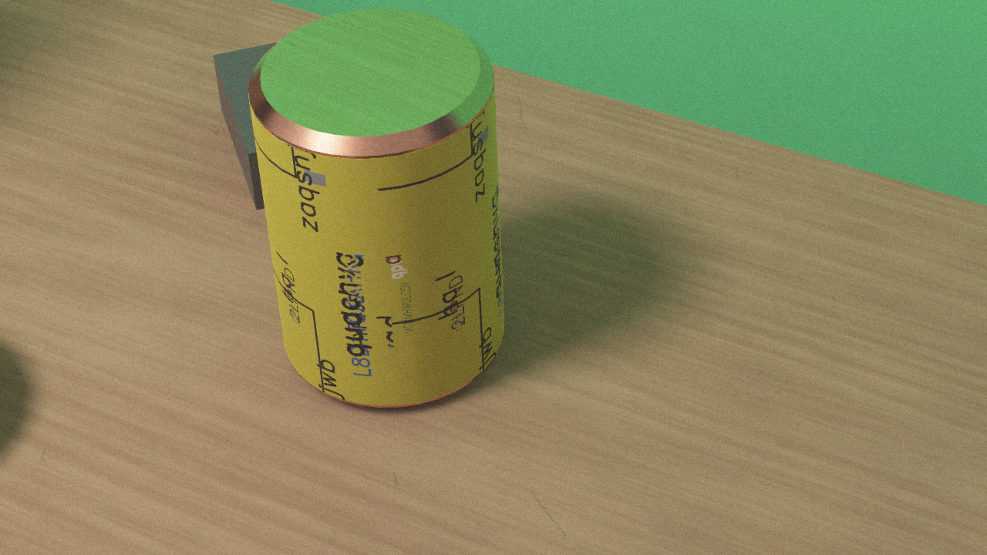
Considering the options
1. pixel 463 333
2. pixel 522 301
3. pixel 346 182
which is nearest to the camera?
pixel 346 182

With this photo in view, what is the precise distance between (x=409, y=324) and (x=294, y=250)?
4.2 cm

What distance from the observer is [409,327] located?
1.977 feet

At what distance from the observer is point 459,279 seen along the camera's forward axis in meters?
0.60

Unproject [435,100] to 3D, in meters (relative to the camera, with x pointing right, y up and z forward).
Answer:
(-0.017, 0.052, 0.569)

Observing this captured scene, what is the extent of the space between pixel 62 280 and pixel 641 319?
0.20 metres

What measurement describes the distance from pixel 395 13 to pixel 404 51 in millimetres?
21

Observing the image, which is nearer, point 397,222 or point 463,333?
point 397,222

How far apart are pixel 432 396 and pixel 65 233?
0.17 metres

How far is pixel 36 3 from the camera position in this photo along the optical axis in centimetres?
81.7

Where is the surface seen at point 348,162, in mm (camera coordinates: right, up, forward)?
(-42, 33, 559)

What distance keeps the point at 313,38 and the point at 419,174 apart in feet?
0.21

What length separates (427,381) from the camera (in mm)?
620

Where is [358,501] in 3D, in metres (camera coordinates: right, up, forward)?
(-0.042, -0.069, 0.600)

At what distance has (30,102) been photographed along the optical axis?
0.76 meters

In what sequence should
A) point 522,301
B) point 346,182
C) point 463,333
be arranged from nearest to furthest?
point 346,182 → point 463,333 → point 522,301

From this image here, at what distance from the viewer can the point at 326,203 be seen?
57.2 cm

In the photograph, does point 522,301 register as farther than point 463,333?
Yes

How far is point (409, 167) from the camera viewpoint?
56.2 cm

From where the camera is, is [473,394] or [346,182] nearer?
[346,182]

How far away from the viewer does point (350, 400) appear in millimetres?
625

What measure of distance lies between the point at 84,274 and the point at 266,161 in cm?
13.3

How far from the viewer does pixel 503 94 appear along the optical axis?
2.483ft
